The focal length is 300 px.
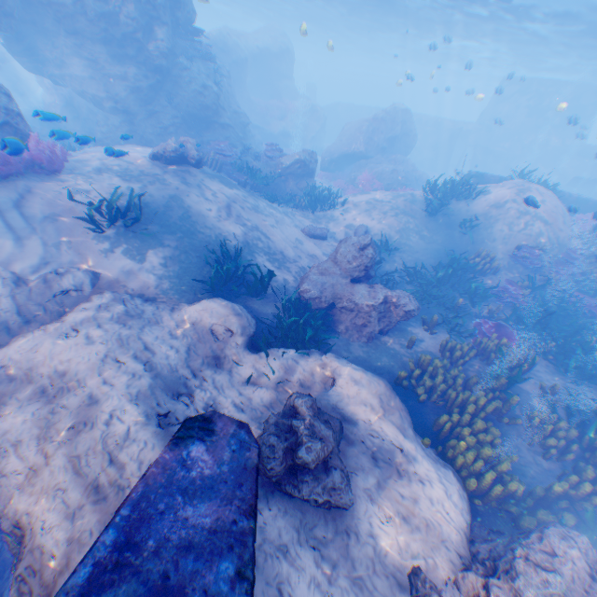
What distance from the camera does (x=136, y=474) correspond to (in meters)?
3.89

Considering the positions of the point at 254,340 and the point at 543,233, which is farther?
the point at 543,233

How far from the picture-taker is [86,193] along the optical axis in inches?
335

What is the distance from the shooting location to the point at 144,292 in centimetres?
731

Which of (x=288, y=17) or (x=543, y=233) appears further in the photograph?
(x=288, y=17)

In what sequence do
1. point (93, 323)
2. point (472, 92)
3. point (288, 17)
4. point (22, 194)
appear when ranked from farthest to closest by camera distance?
point (288, 17) → point (472, 92) → point (22, 194) → point (93, 323)

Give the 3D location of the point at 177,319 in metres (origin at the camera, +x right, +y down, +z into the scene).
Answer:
(-2.77, 0.48, 6.86)

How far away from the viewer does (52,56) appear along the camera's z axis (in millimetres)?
13828

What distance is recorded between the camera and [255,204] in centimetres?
1220

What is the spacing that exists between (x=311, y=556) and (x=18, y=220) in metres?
9.05

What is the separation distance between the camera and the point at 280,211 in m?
13.9

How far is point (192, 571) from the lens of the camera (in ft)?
7.89

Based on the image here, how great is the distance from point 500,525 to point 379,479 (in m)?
2.38

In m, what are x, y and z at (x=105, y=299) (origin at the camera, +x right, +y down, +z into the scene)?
(-4.18, 0.03, 6.47)

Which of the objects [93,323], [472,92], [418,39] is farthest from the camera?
[418,39]

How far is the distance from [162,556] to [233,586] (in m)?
0.62

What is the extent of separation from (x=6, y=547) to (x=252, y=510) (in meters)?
8.09

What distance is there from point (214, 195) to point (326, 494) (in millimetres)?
9744

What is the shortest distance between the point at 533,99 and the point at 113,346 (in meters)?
44.4

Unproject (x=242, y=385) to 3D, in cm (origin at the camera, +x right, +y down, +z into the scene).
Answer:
(-115, 177, 607)

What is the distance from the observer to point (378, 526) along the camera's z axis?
412 cm

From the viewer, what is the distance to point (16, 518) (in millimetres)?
3877

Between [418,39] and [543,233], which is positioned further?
[418,39]
